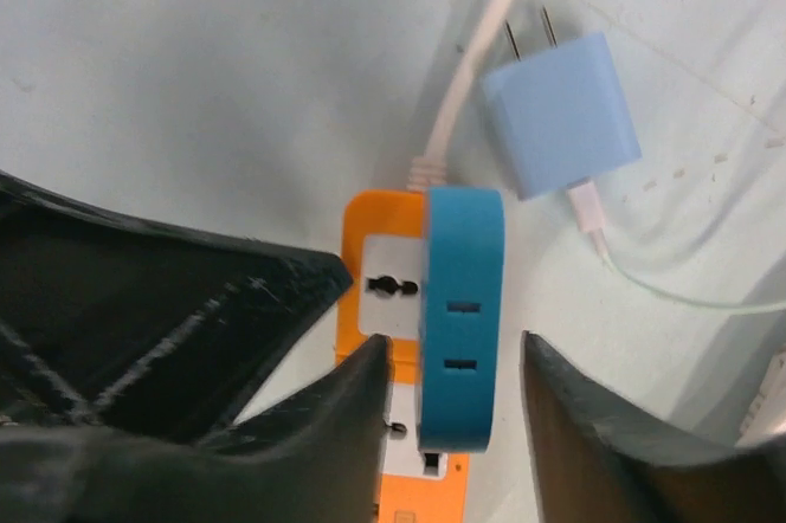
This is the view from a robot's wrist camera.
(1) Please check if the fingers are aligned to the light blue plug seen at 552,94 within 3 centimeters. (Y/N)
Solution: N
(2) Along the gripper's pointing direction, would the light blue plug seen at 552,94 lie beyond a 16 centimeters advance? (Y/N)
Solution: N
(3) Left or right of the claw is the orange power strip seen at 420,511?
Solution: left
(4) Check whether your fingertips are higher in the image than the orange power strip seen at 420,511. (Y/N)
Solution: Y
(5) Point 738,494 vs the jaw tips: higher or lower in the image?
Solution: lower
